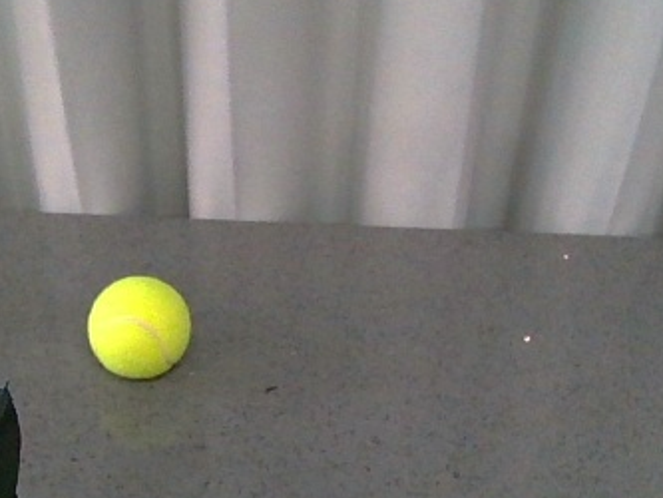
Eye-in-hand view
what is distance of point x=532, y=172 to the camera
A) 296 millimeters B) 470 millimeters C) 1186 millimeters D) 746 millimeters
D
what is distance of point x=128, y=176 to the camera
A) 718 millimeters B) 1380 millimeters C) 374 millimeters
A
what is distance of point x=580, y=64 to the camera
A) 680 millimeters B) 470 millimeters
A
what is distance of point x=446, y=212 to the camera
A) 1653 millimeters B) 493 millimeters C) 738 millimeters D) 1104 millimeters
C
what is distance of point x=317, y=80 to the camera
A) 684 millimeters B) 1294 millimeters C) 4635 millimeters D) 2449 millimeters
A
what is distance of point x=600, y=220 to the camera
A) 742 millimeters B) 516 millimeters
A
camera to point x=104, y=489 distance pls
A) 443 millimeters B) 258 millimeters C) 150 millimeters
A
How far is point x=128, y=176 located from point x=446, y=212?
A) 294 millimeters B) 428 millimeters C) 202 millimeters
A
